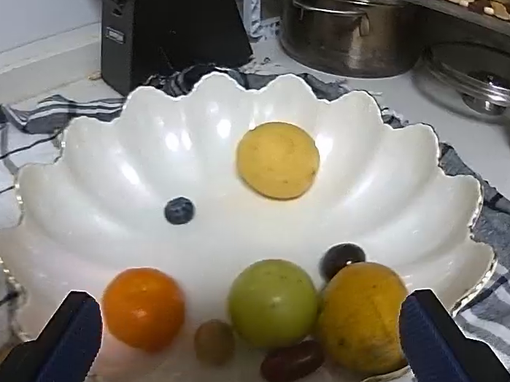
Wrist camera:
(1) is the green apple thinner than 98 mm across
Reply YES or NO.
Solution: YES
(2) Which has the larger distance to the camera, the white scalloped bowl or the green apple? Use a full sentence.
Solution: Measured from the camera, the farther of the white scalloped bowl and the green apple is the white scalloped bowl.
